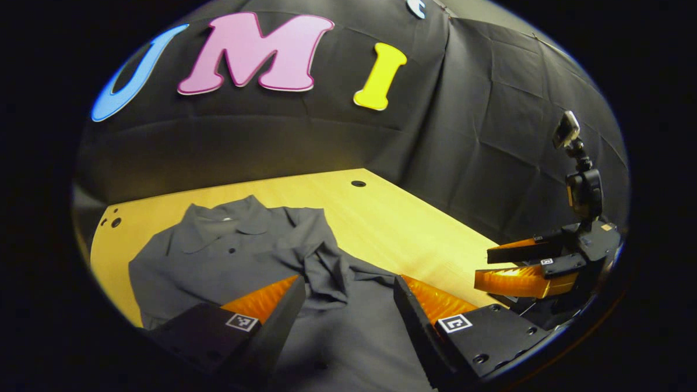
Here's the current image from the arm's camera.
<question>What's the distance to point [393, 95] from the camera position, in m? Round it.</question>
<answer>around 0.57 m</answer>
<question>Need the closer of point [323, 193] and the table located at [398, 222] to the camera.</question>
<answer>the table located at [398, 222]</answer>
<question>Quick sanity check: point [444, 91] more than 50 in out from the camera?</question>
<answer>no</answer>
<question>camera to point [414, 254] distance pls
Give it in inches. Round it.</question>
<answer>around 14 in</answer>
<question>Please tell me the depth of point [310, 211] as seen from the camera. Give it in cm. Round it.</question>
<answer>around 42 cm</answer>
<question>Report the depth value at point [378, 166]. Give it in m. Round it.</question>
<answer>around 0.78 m</answer>
